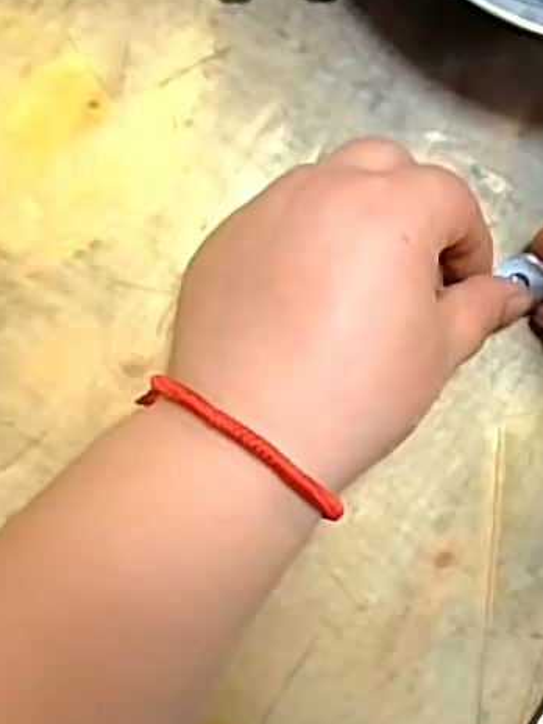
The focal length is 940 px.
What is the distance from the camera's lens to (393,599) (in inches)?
12.31

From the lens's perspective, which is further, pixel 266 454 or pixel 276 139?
pixel 276 139

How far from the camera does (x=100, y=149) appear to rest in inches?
12.85

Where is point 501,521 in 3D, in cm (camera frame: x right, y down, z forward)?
(8.0, 5.5, 31.7)

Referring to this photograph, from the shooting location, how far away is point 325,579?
1.024 feet

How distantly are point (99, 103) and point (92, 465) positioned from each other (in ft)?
0.441

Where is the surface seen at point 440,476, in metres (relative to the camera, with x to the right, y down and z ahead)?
(0.058, 0.039, 0.316)

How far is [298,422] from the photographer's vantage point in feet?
0.798

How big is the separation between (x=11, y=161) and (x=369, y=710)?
0.219 metres

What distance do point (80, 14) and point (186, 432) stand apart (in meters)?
0.160

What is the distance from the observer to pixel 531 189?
328mm

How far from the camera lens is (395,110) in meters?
0.329

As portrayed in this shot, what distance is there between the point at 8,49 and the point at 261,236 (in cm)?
12.8

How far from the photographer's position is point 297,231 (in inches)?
9.98

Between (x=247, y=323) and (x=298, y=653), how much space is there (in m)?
0.123

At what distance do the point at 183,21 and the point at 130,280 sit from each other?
89 millimetres

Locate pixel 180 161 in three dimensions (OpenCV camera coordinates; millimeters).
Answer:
(-30, -67, 325)

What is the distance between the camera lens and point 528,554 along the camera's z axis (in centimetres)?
31.7

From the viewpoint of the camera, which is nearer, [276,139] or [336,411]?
[336,411]

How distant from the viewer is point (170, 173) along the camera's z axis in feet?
1.065
